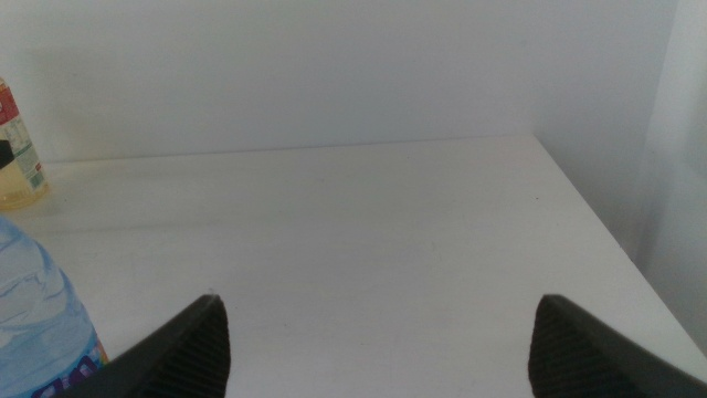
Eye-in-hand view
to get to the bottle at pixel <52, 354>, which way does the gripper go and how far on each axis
My fingers reach the bottle at pixel <52, 354> once I move 14.8 centimetres to the left, 7.9 centimetres down and 9.5 centimetres forward.

